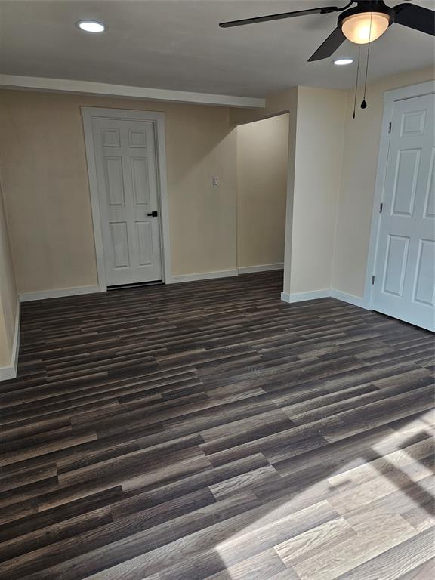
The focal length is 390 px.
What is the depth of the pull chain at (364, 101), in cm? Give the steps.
Opposite edges: (370, 13), (364, 108)
Real span ≈ 38.2 cm
Span in pixels = √((370 - 364)² + (108 - 13)²) = 95 px
Distance = focal length · real span / span in pixels = 390 · 38.2 / 95 = 156.8 cm
